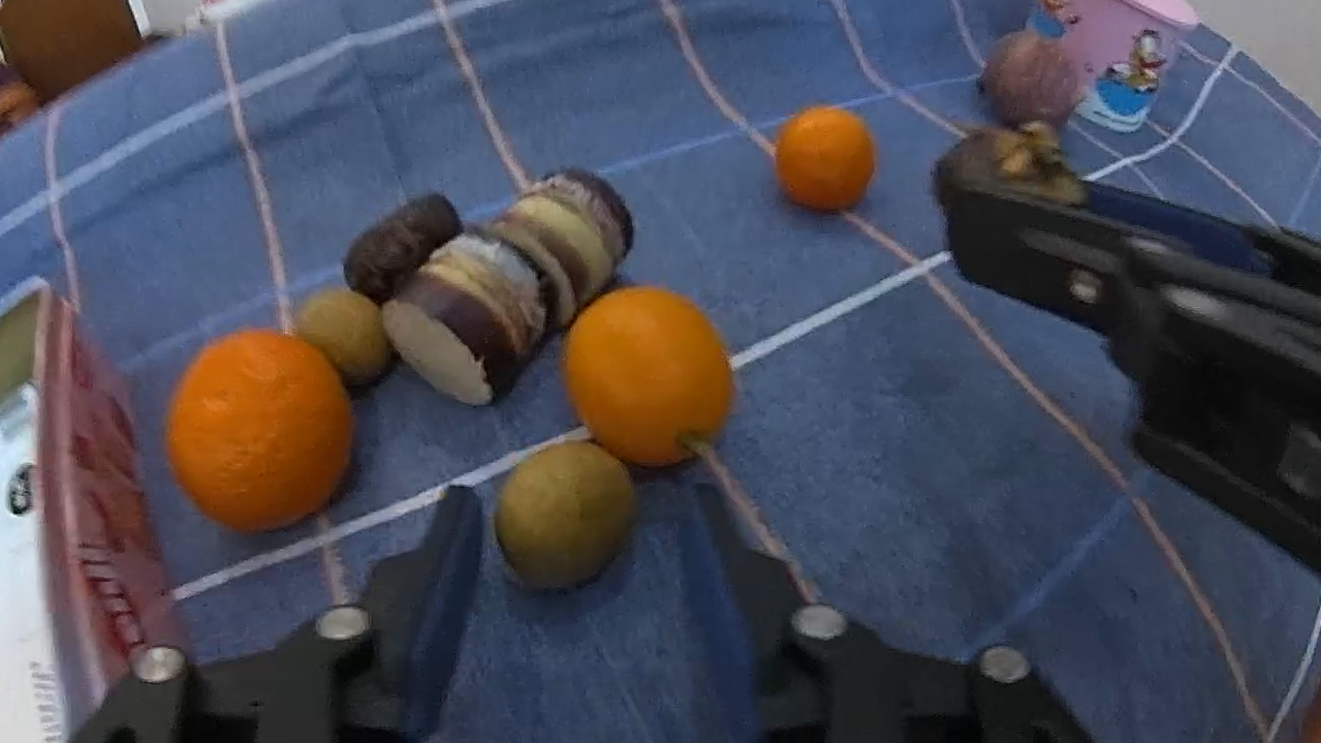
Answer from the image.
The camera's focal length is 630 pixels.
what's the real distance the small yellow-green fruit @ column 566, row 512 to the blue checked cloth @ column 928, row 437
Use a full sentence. The distance separating the small yellow-green fruit @ column 566, row 512 and the blue checked cloth @ column 928, row 437 is roughly 9.1 centimetres.
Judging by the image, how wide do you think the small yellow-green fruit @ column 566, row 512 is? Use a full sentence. The span of the small yellow-green fruit @ column 566, row 512 from edge to edge is 2.8 centimetres.
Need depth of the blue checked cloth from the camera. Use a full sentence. Relative to the camera, the blue checked cloth sits at a depth of 13.7 centimetres.
